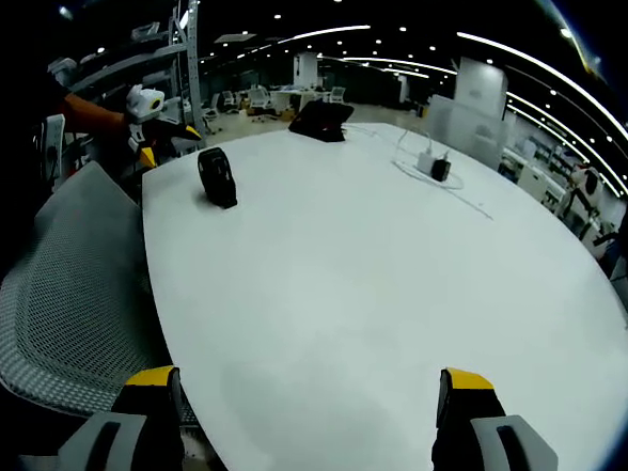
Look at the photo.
Say how far the point at (148, 250) is from the point at (401, 165).
A) 29.9 centimeters B) 16.7 centimeters C) 53.5 centimeters D) 95.8 centimeters
C
Say how far the point at (341, 242) is from the point at (482, 242).
A) 12.3 centimeters B) 24.3 centimeters C) 6.3 centimeters D) 3.2 centimeters
B
Say how far the point at (234, 69) is from the point at (288, 141).
A) 795.2 centimeters B) 499.8 centimeters
B
Is the point at (288, 141) set back farther from the camera than the point at (341, 242)?
A) Yes B) No
A
From the camera, how far is the point at (234, 69)?
A) 123.8 centimeters B) 216.9 centimeters C) 70.6 centimeters D) 380.0 centimeters
D
Report the depth value at the point at (417, 411).
A) 42.0 centimeters B) 12.5 centimeters C) 23.0 centimeters
B
